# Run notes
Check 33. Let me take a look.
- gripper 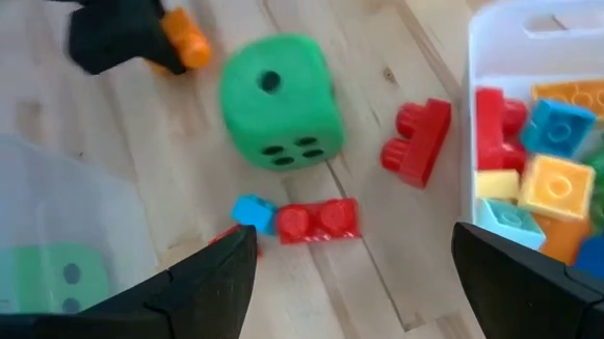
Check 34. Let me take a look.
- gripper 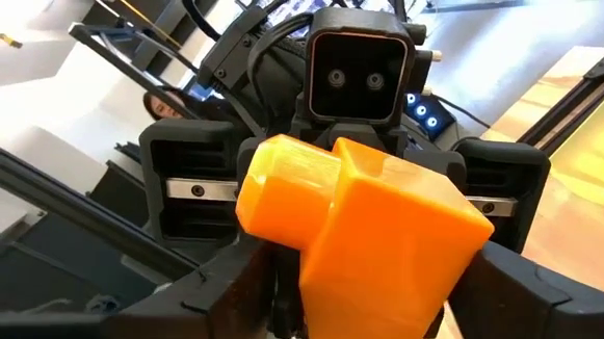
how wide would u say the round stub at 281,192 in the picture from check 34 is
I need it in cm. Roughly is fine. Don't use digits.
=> Two centimetres
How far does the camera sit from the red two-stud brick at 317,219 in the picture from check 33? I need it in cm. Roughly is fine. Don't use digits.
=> Twenty-five centimetres
